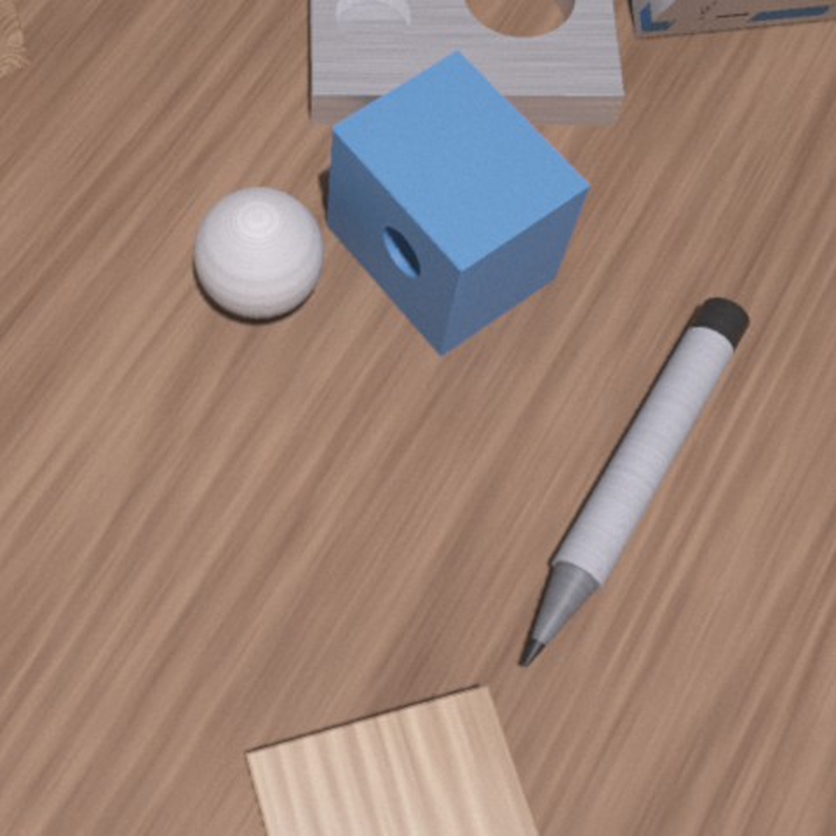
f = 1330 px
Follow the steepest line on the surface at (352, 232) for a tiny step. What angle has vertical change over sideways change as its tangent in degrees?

90

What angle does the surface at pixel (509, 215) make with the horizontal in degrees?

0

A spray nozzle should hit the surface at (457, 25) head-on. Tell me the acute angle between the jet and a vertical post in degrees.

0

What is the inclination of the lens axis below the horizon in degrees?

66

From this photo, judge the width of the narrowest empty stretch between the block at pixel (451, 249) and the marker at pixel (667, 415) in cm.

5

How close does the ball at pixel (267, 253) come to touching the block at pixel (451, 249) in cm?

1

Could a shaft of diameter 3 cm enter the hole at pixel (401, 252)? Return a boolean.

False

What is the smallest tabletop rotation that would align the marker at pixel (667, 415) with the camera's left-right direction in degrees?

60

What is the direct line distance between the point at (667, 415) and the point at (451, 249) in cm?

9

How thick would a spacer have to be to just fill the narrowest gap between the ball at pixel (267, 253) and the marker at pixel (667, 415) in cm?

11

